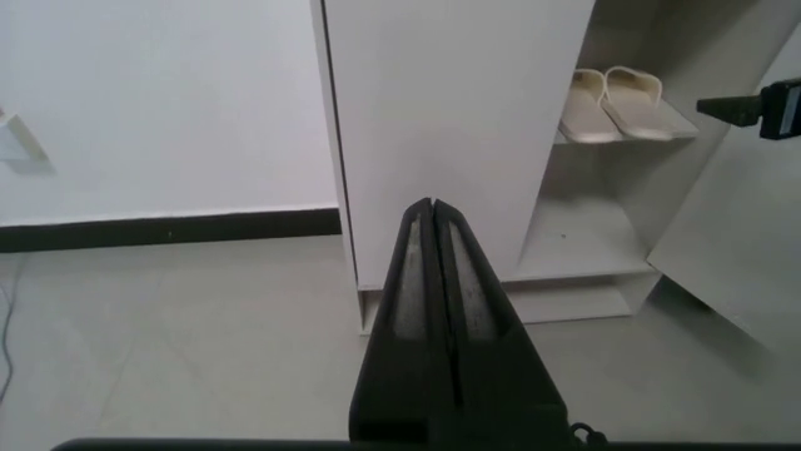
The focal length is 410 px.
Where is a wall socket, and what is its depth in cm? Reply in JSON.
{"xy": [20, 149], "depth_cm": 58.1}
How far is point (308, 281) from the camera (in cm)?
67.7
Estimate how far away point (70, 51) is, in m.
0.523
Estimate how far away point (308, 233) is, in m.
0.732
